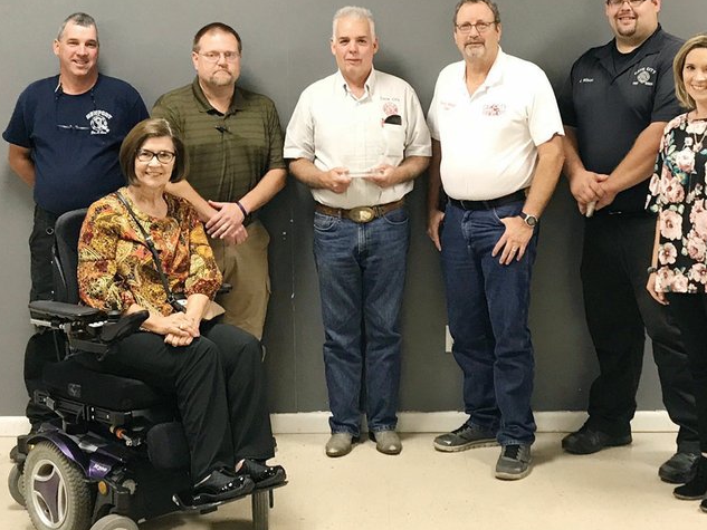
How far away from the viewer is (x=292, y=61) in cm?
384

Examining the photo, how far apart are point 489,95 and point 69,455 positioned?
6.32 feet

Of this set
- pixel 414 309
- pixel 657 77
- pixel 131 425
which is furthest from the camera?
pixel 414 309

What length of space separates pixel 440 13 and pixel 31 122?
1.71 metres

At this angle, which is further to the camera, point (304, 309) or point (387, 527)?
point (304, 309)

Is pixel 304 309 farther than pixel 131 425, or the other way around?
pixel 304 309

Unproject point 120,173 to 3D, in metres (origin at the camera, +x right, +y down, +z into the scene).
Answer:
(-0.91, -0.36, 3.63)

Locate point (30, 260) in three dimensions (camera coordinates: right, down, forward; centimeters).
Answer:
(-136, -2, 394)

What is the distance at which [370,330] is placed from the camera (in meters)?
3.83

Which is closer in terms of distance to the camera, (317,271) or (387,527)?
(387,527)

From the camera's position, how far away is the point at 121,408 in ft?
9.15

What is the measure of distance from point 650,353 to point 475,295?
886 mm

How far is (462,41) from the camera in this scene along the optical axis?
3.43 m

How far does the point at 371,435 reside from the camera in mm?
3902

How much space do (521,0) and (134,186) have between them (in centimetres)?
179

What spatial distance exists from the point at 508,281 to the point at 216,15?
5.34 ft

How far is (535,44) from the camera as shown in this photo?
12.4 ft

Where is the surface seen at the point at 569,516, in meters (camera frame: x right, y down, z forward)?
(0.73, 0.85, 3.12)

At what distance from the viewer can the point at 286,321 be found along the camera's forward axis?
4.00m

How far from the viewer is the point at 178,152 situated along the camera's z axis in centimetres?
311

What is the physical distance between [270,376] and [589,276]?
1431mm

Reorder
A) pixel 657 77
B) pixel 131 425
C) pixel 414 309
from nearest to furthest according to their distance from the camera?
pixel 131 425
pixel 657 77
pixel 414 309

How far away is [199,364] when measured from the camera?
2816mm
